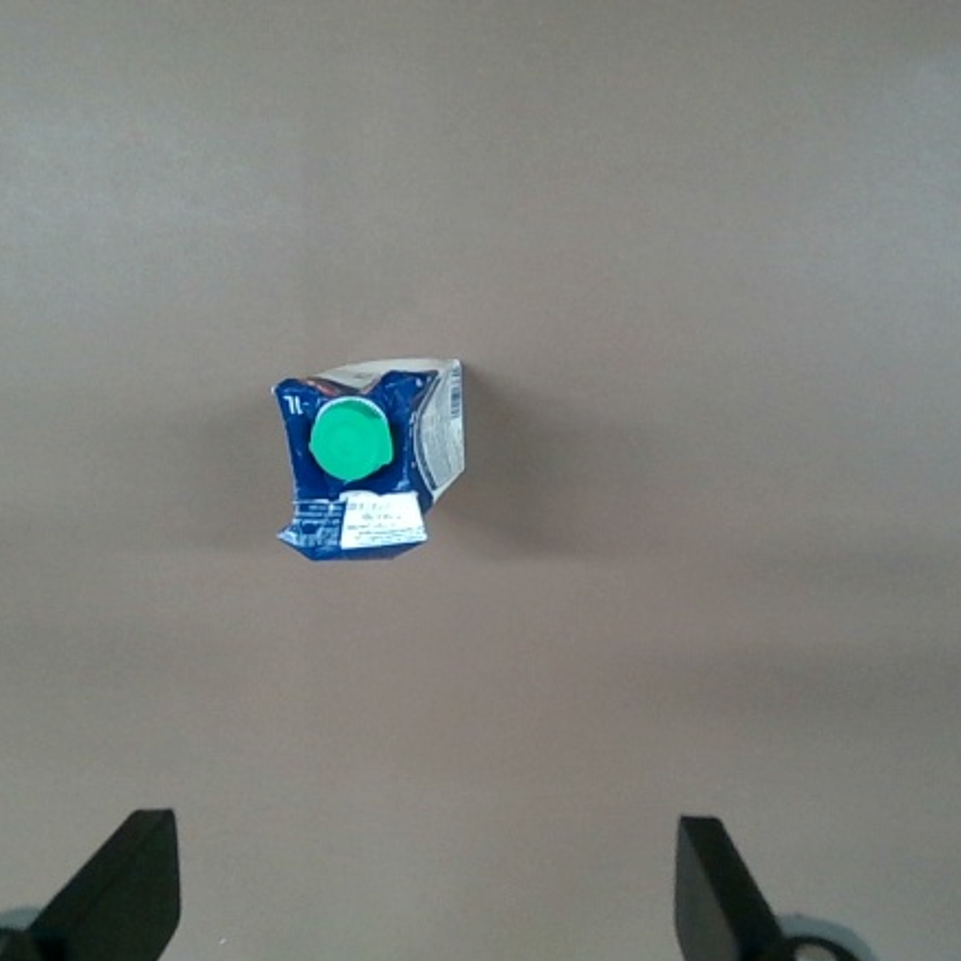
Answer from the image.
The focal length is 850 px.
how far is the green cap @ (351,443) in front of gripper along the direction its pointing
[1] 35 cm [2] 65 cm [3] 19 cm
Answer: 3
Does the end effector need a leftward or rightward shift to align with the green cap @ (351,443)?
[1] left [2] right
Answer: 1
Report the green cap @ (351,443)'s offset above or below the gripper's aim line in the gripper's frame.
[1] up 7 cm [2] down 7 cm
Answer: 1
